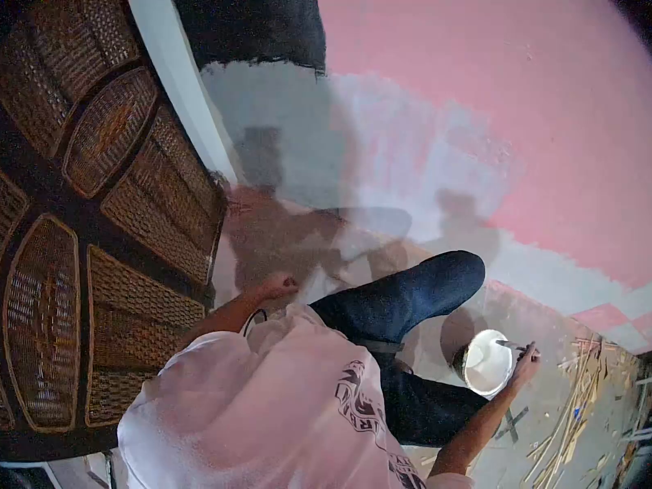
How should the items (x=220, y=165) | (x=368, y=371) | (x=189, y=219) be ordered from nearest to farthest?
1. (x=368, y=371)
2. (x=189, y=219)
3. (x=220, y=165)

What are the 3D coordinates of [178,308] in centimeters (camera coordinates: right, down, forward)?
(-55.4, 23.7, 79.6)

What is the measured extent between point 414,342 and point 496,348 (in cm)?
42.0

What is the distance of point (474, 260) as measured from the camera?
0.565 metres

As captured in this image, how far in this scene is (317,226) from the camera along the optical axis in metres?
1.295

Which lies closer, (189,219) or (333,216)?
(189,219)

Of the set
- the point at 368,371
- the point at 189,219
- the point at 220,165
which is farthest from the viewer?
the point at 220,165

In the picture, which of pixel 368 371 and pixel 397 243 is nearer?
pixel 368 371

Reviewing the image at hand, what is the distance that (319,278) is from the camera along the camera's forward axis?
4.046 ft

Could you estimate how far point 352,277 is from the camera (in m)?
1.247

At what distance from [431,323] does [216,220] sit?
3.849ft

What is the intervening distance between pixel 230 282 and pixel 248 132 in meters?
0.773

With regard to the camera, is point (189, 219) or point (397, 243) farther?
point (397, 243)

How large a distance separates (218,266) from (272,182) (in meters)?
0.537

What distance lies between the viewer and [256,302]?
1280mm

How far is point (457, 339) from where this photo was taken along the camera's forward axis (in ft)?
3.594

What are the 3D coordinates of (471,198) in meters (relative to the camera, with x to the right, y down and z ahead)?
(0.566, -0.185, 0.845)

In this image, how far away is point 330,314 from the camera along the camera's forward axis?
53.5 centimetres

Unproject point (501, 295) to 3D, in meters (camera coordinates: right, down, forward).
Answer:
(1.028, 0.286, 1.175)

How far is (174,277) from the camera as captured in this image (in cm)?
79.6

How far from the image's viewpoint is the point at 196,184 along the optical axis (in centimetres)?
91.3

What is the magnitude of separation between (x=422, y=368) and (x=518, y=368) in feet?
2.024

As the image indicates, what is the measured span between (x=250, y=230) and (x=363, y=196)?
2.046ft
